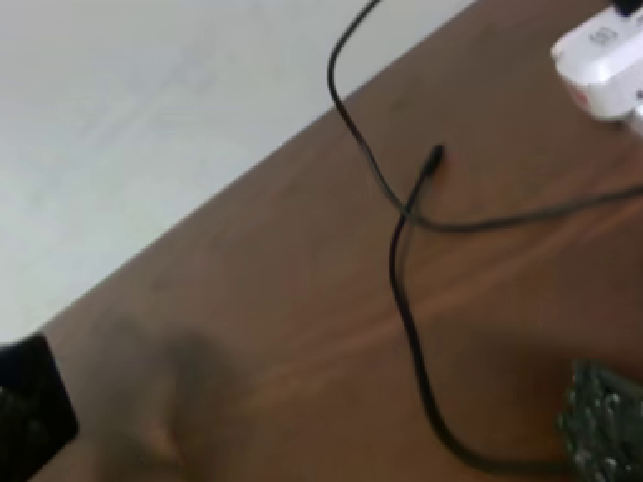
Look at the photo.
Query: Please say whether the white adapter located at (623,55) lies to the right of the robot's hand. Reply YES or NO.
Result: YES
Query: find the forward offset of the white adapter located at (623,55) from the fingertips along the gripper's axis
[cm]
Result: 20.3 centimetres
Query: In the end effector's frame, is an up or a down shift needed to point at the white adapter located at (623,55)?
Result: up
